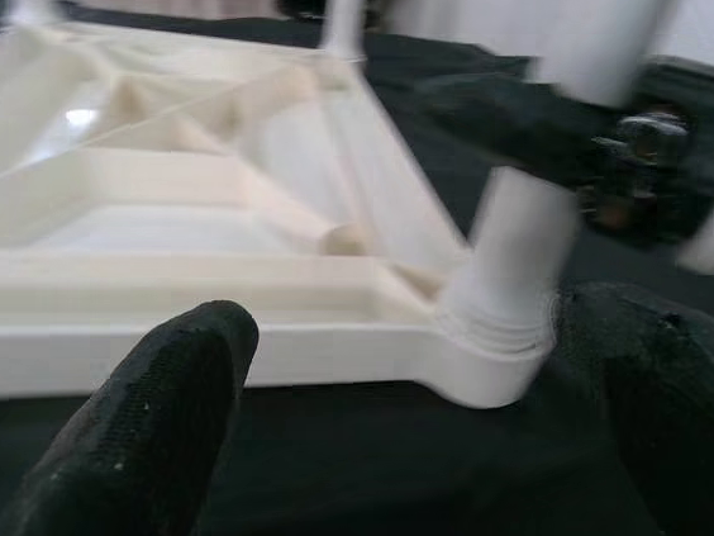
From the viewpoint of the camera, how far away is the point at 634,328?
0.08 metres

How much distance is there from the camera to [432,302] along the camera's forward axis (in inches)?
10.84

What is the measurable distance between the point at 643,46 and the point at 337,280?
0.17 meters

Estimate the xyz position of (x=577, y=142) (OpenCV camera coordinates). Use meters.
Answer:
(0.068, -0.039, 0.157)

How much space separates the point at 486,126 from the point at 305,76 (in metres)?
0.44

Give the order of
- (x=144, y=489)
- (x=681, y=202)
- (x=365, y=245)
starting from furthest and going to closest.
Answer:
1. (x=365, y=245)
2. (x=681, y=202)
3. (x=144, y=489)

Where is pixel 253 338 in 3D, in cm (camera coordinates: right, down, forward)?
(-2.0, 1.4, 10.5)

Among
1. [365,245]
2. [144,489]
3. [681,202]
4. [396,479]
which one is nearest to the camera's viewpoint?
[144,489]

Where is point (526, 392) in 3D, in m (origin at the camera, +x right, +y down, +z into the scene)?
(0.088, 0.064, 0.269)

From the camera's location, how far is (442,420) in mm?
248

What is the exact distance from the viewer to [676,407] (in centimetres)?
6.8

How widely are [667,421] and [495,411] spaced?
19.5 centimetres

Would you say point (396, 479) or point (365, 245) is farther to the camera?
point (365, 245)

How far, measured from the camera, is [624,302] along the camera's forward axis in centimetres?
8.5

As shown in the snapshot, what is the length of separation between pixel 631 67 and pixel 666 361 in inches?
4.81

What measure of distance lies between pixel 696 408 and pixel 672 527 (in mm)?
18

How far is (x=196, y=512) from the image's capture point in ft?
0.24

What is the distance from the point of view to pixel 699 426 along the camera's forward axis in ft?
0.21

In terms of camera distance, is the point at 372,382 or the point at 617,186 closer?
the point at 617,186

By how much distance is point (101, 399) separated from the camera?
0.07 meters

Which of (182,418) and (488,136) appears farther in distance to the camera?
(488,136)

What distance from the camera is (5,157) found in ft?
1.10
